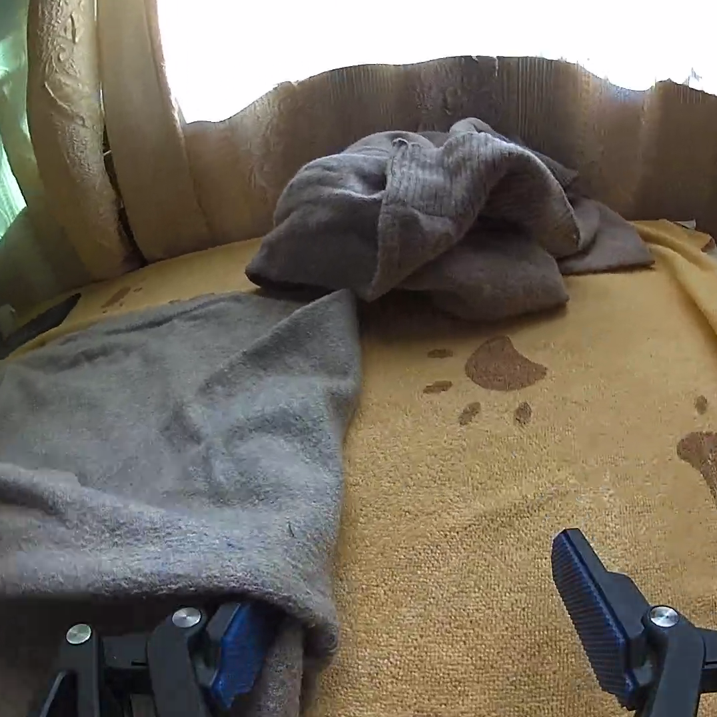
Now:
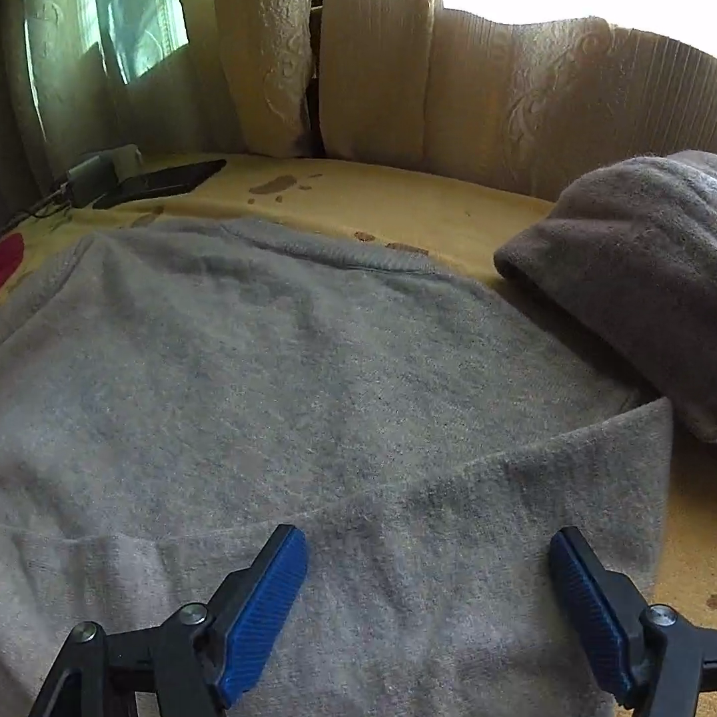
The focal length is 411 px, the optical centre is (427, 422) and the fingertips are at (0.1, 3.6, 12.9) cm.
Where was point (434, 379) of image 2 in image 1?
[217, 351]
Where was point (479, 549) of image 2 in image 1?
[238, 397]
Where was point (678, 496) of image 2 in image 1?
[383, 344]
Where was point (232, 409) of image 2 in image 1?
[114, 411]
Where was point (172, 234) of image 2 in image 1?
[56, 348]
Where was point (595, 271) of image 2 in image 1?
[288, 249]
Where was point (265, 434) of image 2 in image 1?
[131, 413]
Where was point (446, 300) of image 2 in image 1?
[221, 311]
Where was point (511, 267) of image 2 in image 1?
[254, 275]
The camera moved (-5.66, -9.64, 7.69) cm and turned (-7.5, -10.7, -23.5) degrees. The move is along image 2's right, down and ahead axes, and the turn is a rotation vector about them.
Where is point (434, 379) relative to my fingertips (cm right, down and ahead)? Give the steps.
In image 1: (217, 351)
Lens distortion: too large to triangulate
Depth by eye ≈ 15.6 cm
Right of the camera = (x - centre x) × depth / focal length = (434 - 427) × 15.6 / 411 = 0.3 cm
Down from the camera = (y - centre y) × depth / focal length = (379 - 422) × 15.6 / 411 = -1.6 cm
From the fingertips = (right, down, depth) - fingertips = (0.3, -1.6, 15.6) - (0.1, 3.6, 12.9) = (0.2, -5.2, 2.7) cm
Is that point where the fingertips would close? no
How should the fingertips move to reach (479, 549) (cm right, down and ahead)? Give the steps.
In image 1: (238, 397)
Lens distortion: noticeable, but triangulation still works here
Corrected for the turn = (238, 397) rotated by (7.5, 10.7, 23.5) degrees = (354, 291)
Shift in y = 291 - 549 = -258 px
Pixels from centre = 291 - 422 = -131 px
Depth = (focal length × move down - pixels from centre × move ahead) / shift = (411 × (-9.64) - (-131) × 7.69) / (-258) = (-3962.04 - (-1007.39)) / (-258) = -2954.65 / (-258) = 11.5 cm
Right of the camera ≈ 1.5 cm
Down from the camera ≈ 3.7 cm
From the fingertips = (right, down, depth) - fingertips = (1.5, 3.7, 11.5) - (0.1, 3.6, 12.9) = (1.4, 0.1, -1.4) cm
Is that point where the fingertips would close? yes
